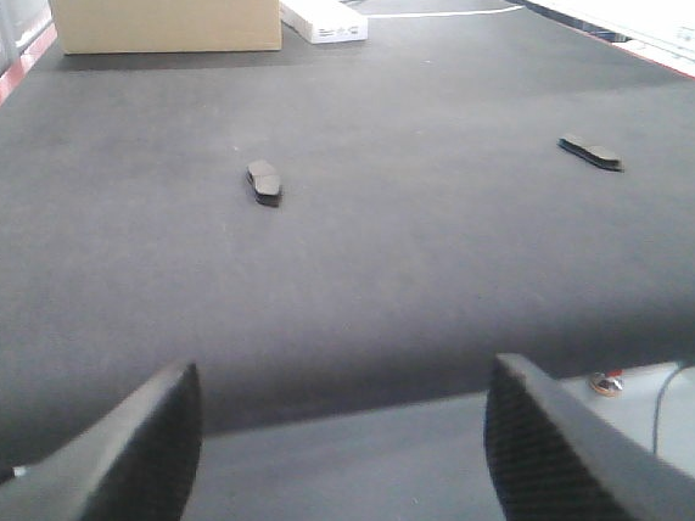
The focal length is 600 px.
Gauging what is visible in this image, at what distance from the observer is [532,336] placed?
0.54 metres

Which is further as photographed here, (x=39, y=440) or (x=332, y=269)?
(x=332, y=269)

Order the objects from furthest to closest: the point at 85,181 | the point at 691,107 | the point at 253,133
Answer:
the point at 691,107, the point at 253,133, the point at 85,181

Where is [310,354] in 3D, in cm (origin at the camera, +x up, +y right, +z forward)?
(-7.9, -3.1, 50.5)

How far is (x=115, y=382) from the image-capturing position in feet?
1.55

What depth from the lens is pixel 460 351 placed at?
521mm

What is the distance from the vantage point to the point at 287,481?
51.65 inches

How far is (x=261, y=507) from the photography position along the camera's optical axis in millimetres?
1259

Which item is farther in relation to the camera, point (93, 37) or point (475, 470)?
point (475, 470)

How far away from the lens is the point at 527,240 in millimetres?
642

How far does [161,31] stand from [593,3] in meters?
1.05

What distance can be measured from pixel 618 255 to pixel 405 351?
264mm

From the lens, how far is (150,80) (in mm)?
1108

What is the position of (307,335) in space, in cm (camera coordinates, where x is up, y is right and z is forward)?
(-6.4, -3.5, 51.8)

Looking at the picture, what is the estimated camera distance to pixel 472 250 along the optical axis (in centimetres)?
62.5

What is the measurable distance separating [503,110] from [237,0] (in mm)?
611

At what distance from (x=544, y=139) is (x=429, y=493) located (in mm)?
795

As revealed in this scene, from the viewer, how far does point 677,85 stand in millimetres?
1108

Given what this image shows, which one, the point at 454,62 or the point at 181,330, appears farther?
the point at 454,62

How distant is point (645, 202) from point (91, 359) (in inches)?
24.49

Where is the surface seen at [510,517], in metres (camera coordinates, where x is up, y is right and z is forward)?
(-0.045, 0.029, 0.107)

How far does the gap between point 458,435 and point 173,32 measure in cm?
109.7

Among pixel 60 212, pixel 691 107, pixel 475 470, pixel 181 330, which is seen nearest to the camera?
pixel 181 330
